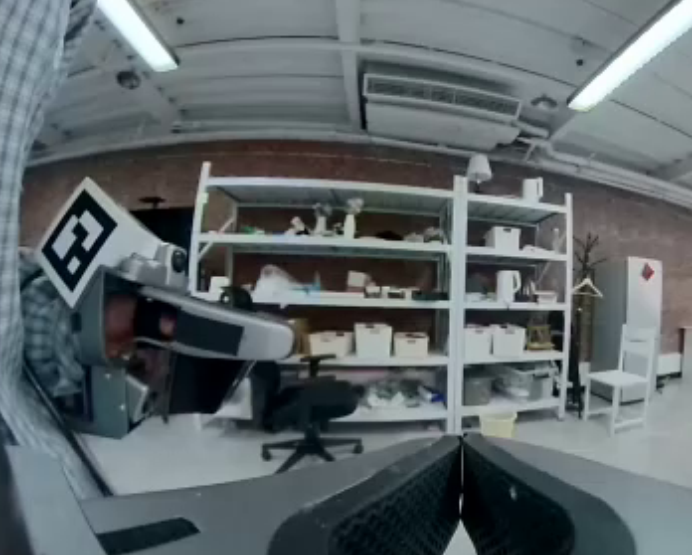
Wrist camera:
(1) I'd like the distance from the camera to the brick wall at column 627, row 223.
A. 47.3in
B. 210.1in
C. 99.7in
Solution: C.
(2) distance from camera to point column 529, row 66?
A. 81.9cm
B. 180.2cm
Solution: B.
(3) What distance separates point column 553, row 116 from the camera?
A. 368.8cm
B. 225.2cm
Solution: B.
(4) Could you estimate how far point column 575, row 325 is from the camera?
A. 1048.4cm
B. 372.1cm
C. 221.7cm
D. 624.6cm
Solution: C.
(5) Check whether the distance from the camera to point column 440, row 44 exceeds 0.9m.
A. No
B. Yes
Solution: B.
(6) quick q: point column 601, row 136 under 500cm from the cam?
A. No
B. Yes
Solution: B.
